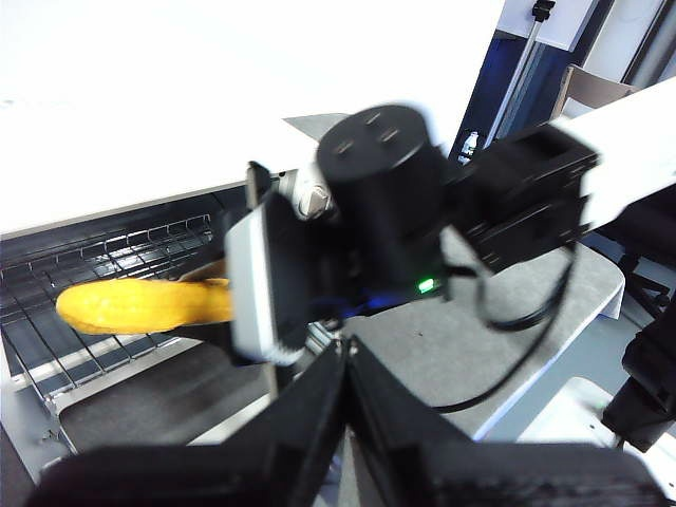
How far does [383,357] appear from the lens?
57.6cm

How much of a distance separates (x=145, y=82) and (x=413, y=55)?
30.37 inches

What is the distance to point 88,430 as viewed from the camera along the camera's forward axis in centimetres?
42.2

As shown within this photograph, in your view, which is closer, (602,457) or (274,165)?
(602,457)

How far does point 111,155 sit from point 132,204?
80 millimetres

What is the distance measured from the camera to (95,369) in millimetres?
448

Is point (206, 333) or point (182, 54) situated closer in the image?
point (206, 333)

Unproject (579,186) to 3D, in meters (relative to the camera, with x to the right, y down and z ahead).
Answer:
(0.123, -0.036, 0.255)

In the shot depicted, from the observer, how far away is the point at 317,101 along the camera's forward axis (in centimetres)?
119.1

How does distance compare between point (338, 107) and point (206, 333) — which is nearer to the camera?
point (206, 333)

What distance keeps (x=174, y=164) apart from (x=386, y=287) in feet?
0.858

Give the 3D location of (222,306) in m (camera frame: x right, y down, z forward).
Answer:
(-0.061, 0.026, 0.236)

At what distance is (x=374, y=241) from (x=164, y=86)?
79.7 centimetres

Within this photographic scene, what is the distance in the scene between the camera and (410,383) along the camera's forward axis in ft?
1.817

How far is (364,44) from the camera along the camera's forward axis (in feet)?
3.904

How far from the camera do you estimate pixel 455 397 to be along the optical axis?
55.4 centimetres

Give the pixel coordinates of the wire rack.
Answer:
[42,329]

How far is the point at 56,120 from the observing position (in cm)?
44.6

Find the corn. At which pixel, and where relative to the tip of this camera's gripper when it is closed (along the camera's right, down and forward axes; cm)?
(131, 304), offset (-9.0, -0.9, 7.8)
